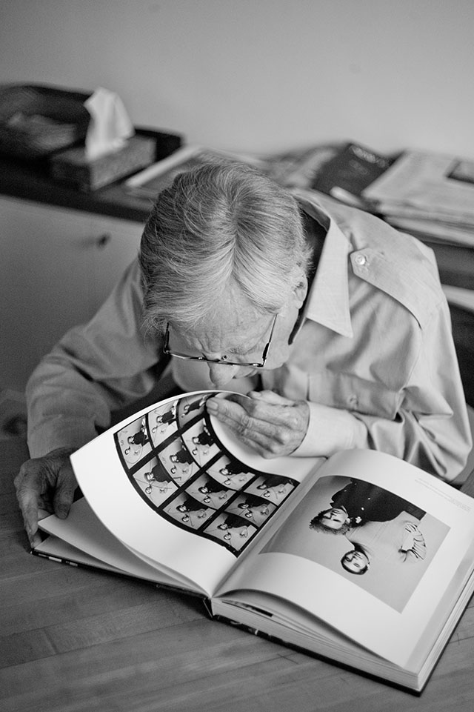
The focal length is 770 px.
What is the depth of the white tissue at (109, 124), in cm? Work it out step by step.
Endpoints: (101, 87), (101, 157)
Actual size ≈ 19.1 cm
Size in the image = 157 − 87 = 70 px
Distance = focal length × actual size ÷ size in the image = 770 × 19.1 ÷ 70 = 210.1 cm
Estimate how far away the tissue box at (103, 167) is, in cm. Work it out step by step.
Endpoints: (51, 176), (155, 155)
Actual size ≈ 27.3 cm
Size in the image = √((155 − 51)² + (176 − 155)²) = 106 px
Distance = focal length × actual size ÷ size in the image = 770 × 27.3 ÷ 106 = 198.3 cm
